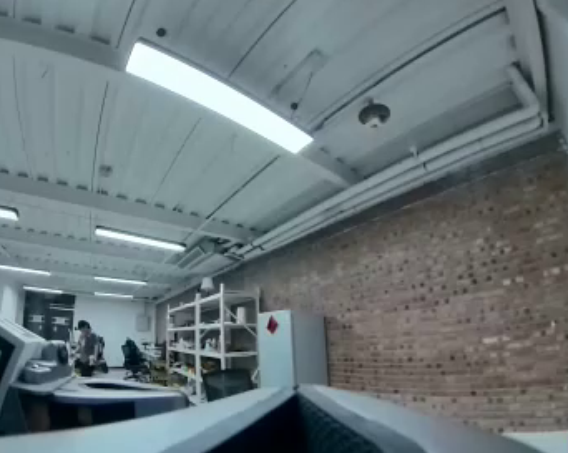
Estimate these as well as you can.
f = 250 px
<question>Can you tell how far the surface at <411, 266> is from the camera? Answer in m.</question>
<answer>~2.10 m</answer>
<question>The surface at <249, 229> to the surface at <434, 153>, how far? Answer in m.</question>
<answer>~2.77 m</answer>
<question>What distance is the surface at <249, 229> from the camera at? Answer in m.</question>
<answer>~3.86 m</answer>
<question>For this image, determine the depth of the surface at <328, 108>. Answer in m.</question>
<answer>~1.88 m</answer>
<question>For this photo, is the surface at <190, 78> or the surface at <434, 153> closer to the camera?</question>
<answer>the surface at <190, 78></answer>
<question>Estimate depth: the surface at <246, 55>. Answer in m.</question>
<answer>~1.46 m</answer>
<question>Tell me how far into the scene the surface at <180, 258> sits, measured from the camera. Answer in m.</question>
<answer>~4.41 m</answer>
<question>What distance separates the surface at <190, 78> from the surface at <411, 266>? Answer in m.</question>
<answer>~2.18 m</answer>
